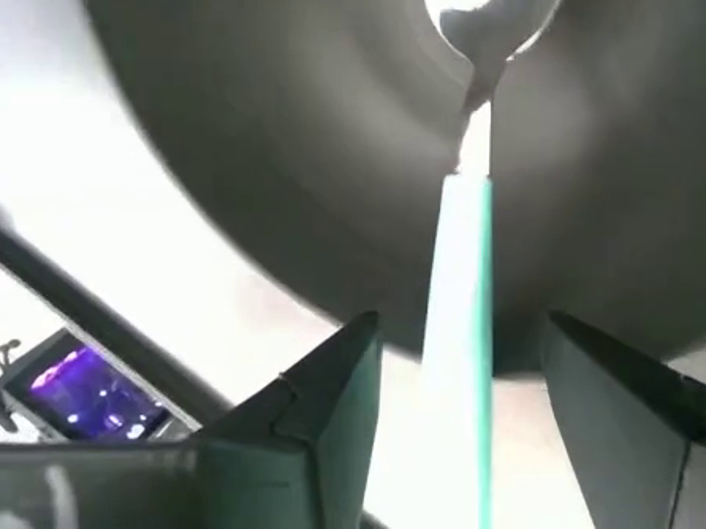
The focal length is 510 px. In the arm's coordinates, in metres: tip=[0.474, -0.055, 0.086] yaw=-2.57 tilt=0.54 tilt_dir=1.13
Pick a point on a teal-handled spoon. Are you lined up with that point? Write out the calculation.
Teal-handled spoon: at (466, 277)
Spot straight below the gripper: (466, 338)
Gap right in the image ≈ -0.003 m
Gap up in the image ≈ 0.009 m
Image right, in the arm's axes = (cos(yaw), sin(yaw)) = (cos(-2.57), sin(-2.57)) = (-0.841, -0.541)
Image up, in the arm's axes = (-sin(yaw), cos(yaw)) = (0.541, -0.841)
Move = gap right · image right + gap up · image up = -0.003 · (-0.841, -0.541) + 0.009 · (0.541, -0.841) = (0.007, -0.006) m
Target = tip + move = (0.474, -0.055) + (0.007, -0.006) = (0.481, -0.061) m
Distance to move = √(0.007² + (-0.006)²) = 0.009 m
Lined up (within 0.02 m)? 0.009 < 0.02, so yes
